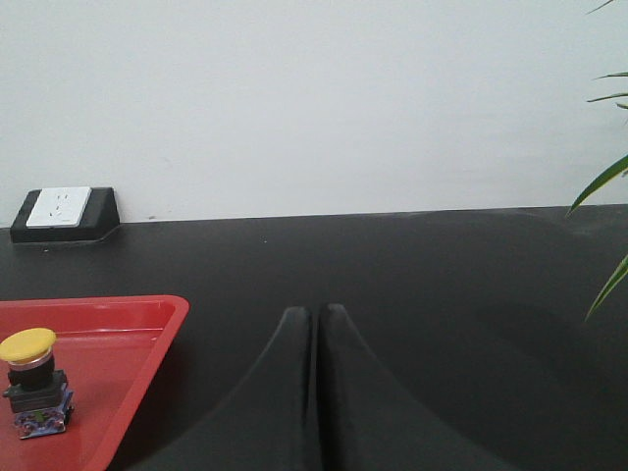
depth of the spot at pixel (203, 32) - 30.8 in
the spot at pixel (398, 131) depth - 32.7 in
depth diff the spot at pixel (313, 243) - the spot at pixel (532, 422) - 14.7 in
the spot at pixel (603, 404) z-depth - 15.0 in
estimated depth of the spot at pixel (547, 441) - 13.8 in
